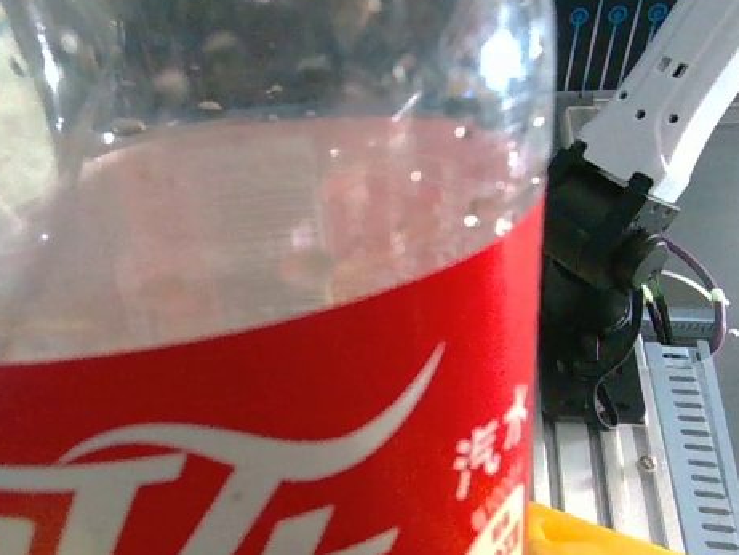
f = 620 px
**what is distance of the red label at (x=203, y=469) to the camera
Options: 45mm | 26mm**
45mm

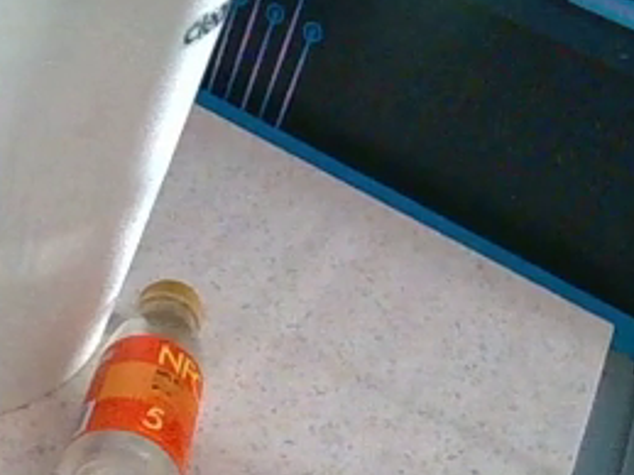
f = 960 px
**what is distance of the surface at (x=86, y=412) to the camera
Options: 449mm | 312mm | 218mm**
449mm

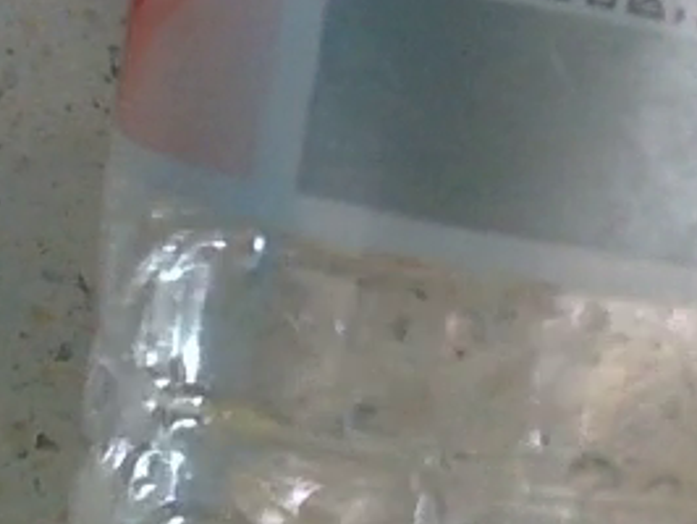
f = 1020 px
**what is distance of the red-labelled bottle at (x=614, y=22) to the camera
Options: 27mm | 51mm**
51mm

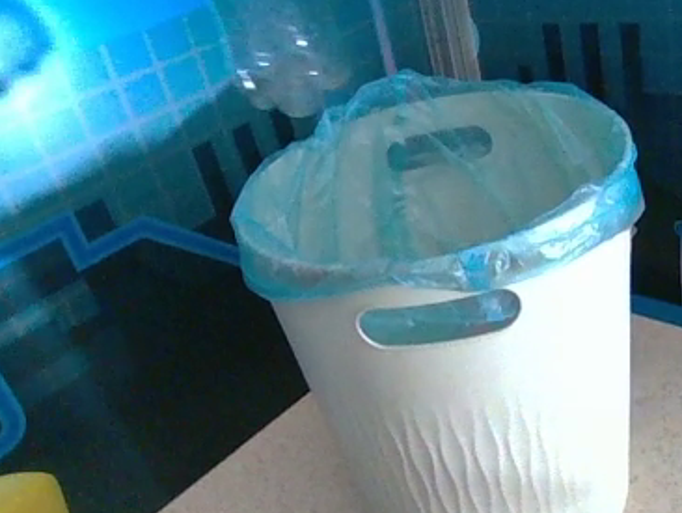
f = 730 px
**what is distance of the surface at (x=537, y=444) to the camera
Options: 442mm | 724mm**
442mm

